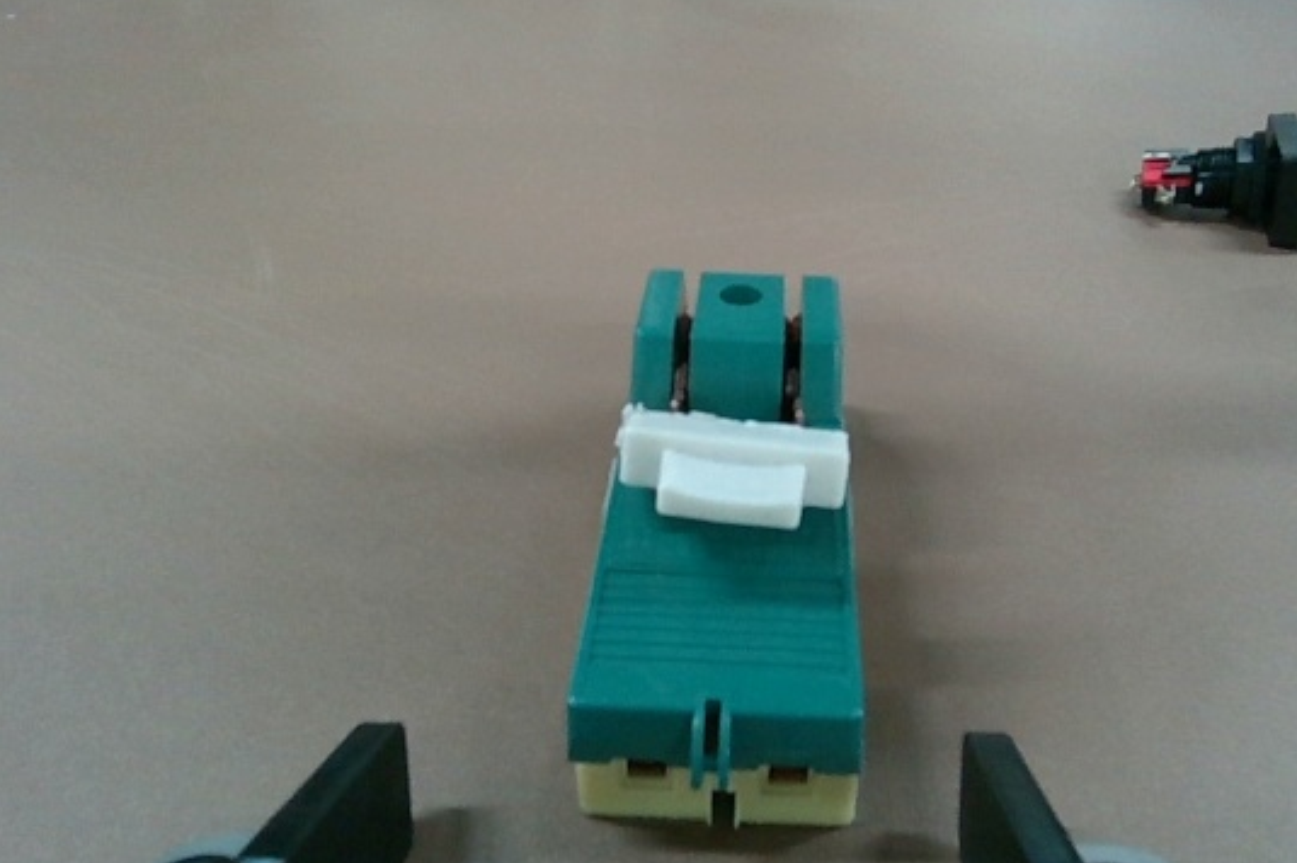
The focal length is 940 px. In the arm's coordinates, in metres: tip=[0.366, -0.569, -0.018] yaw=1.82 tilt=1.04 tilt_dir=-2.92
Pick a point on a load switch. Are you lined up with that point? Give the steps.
Load switch: pixel (718, 602)
Where the gripper would land if it went straight down: (683, 785)
Error right in the image ≈ 0.006 m
Error up in the image ≈ 0.008 m
Image right, in the arm's axes = (cos(yaw), sin(yaw)) = (cos(1.82), sin(1.82)) = (-0.247, 0.969)
Image up, in the arm's axes = (-sin(yaw), cos(yaw)) = (-0.969, -0.247)
Move = error right · image right + error up · image up = 0.006 · (-0.247, 0.969) + 0.008 · (-0.969, -0.247) = (-0.009, 0.004) m
New position = tip + move = (0.366, -0.569) + (-0.009, 0.004) = (0.357, -0.565) m
Distance to move = √((-0.009)² + 0.004²) = 0.010 m
Lined up (within 0.02 m)? 0.010 < 0.02, so yes
